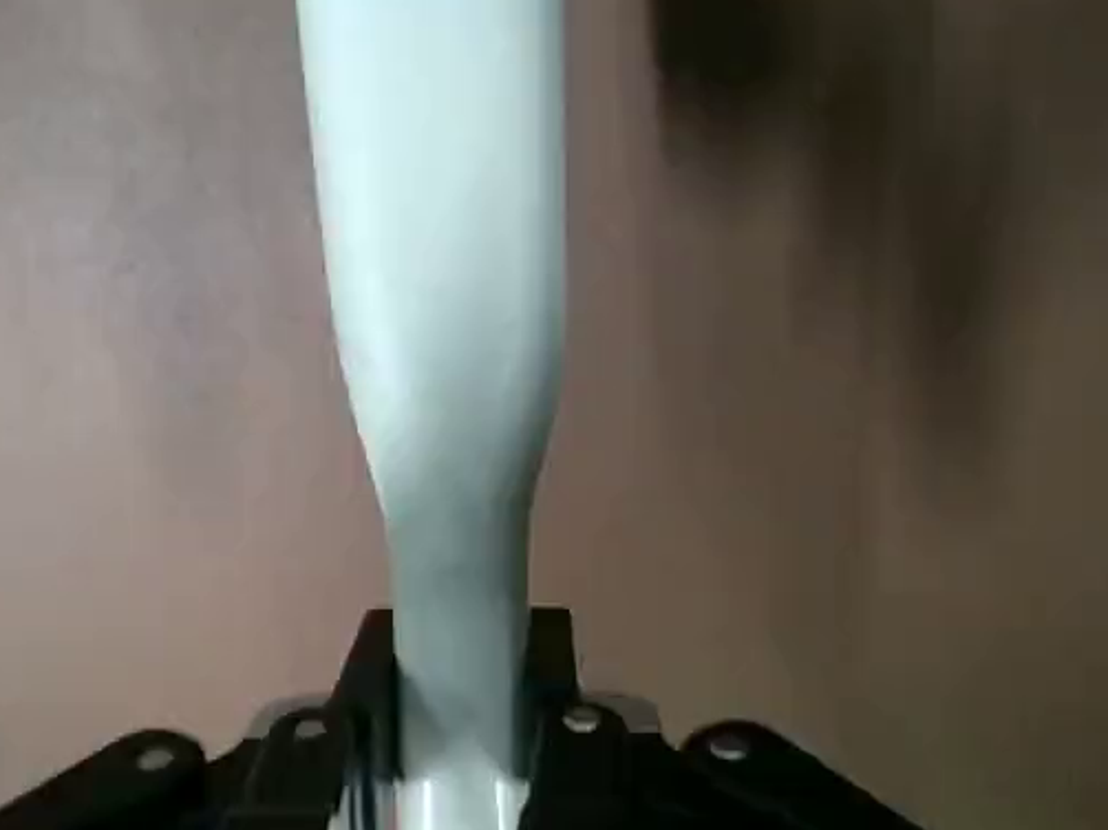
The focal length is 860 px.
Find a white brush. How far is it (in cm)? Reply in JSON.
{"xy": [438, 149], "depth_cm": 10.5}
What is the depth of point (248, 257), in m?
0.28
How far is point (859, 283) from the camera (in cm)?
26.1
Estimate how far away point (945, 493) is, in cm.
29.0
